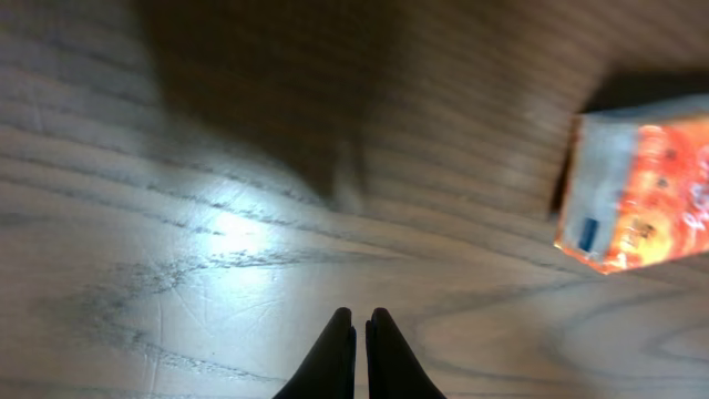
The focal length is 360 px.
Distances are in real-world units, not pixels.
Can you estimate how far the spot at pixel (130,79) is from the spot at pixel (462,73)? Approx. 0.088 meters
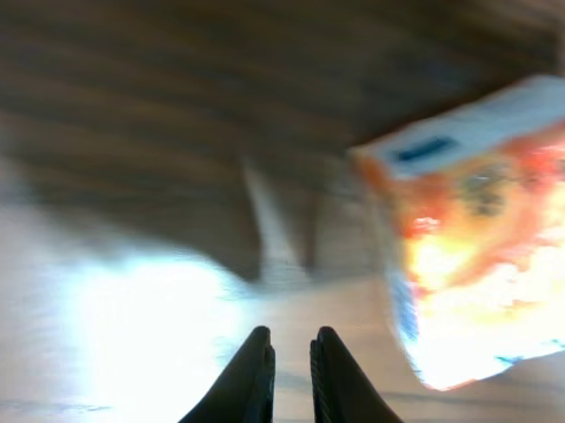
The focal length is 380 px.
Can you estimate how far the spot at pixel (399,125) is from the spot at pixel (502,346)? Approx. 0.064 meters
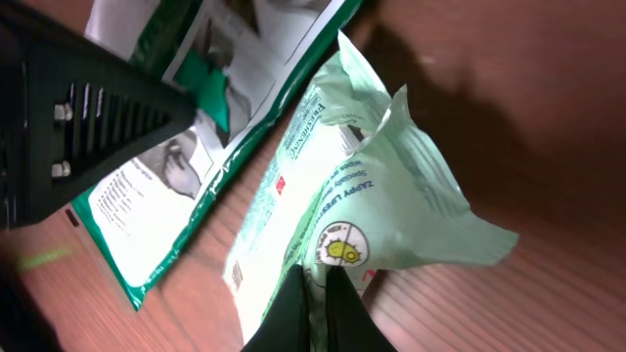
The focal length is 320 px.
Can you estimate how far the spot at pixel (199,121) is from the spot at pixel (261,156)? Approx. 0.033 meters
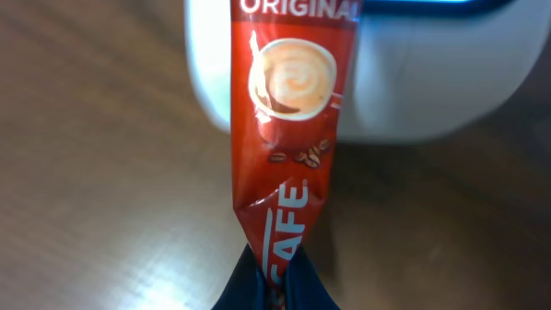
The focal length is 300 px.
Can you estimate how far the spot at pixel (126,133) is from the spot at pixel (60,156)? Approx. 0.033 meters
